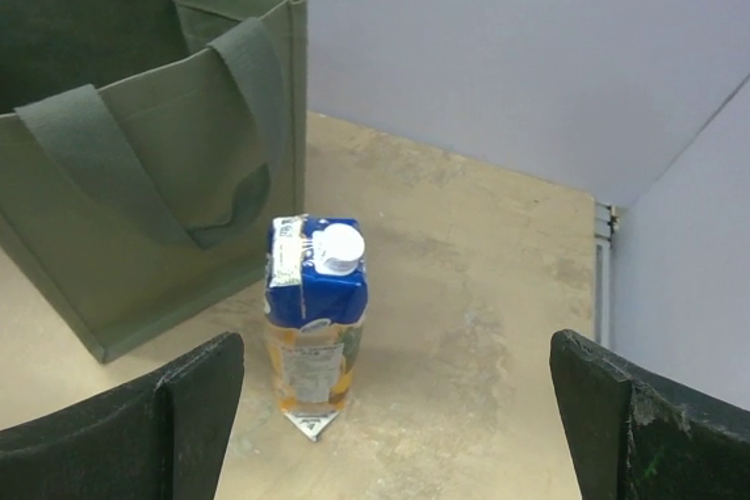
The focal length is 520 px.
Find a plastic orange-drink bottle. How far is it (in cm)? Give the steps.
Position in the image: (317, 288)
Edges: (265, 315), (364, 315)
Apparent size = 364 - 265 = 99 px
Physical size ≈ 6.8 cm
Depth = focal length × physical size / apparent size = 520 × 6.8 / 99 = 35.7 cm
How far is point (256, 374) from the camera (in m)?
0.528
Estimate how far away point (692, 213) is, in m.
0.576
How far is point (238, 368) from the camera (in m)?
0.146
